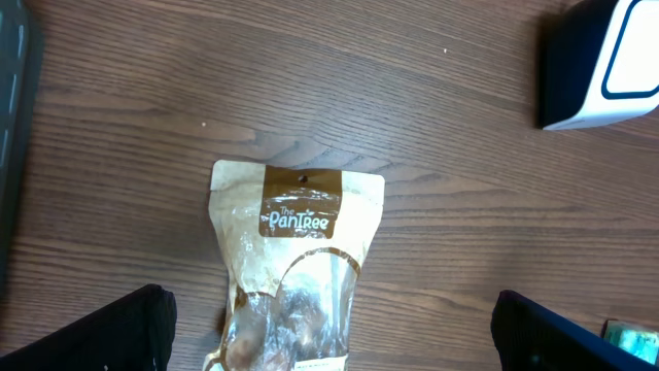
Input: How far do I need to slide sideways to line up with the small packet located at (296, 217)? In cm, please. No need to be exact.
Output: 3 centimeters to the left
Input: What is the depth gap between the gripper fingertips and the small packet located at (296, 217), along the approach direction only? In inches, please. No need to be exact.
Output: about 7 inches
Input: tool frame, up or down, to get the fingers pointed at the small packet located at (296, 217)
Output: down
